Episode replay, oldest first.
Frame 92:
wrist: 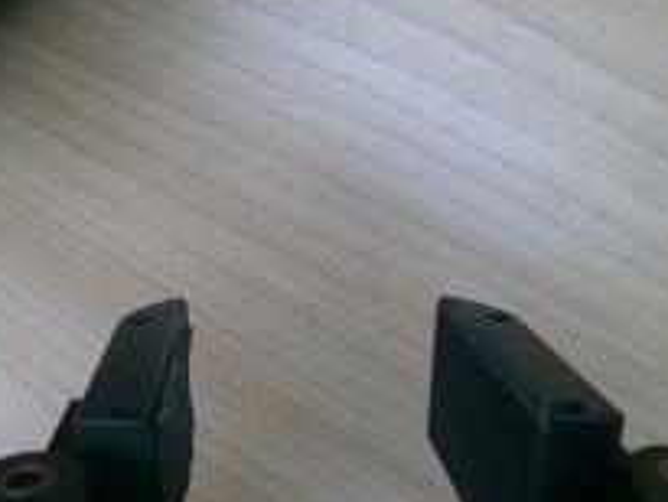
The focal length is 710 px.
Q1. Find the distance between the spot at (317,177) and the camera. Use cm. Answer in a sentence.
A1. From where the picture was taken, the spot at (317,177) is about 16 cm away.

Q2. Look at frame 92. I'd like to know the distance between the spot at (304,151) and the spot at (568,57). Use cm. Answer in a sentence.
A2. The real-world distance between the spot at (304,151) and the spot at (568,57) is approximately 6 cm.

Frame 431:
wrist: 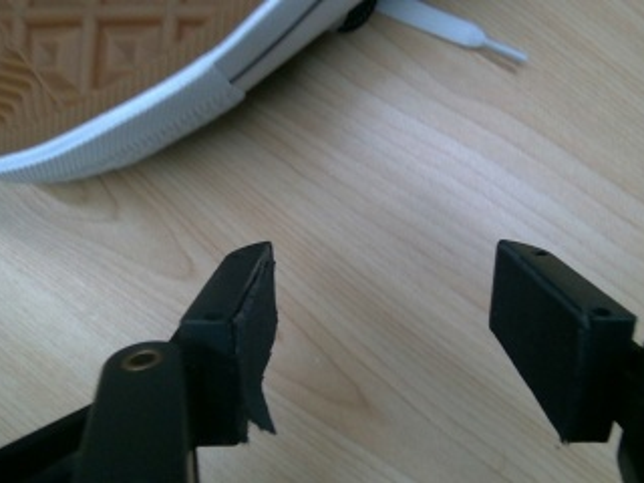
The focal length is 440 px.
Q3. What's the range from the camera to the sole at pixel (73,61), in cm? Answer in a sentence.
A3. The estimated depth of the sole at pixel (73,61) from the camera is 13 cm.

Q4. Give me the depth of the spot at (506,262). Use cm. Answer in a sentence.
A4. The spot at (506,262) has a depth from the camera of 10 cm.

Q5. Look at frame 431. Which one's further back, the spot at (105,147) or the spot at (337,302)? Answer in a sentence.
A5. Between the spot at (105,147) and the spot at (337,302), the object deeper in the scene is the spot at (337,302).

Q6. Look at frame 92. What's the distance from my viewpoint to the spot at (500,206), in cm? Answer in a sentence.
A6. Relative to the camera, the spot at (500,206) sits at a depth of 16 cm.

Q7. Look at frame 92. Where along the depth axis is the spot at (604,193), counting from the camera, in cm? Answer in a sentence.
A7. The z-distance from the camera to the spot at (604,193) is 17 cm.

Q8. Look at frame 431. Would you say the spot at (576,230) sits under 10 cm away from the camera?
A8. No.

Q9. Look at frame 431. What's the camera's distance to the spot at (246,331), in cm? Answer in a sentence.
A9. The distance between the lens and the spot at (246,331) is 8 cm.

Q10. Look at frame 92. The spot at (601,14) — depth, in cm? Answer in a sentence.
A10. Seen from the camera, the spot at (601,14) lies at a depth of 17 cm.

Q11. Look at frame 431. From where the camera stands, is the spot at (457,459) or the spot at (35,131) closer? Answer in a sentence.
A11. Of the two, the spot at (457,459) and the spot at (35,131), the one nearest the camera is the spot at (35,131).

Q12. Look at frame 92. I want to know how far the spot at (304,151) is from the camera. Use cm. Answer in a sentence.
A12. The camera is separated from the spot at (304,151) by 16 cm.

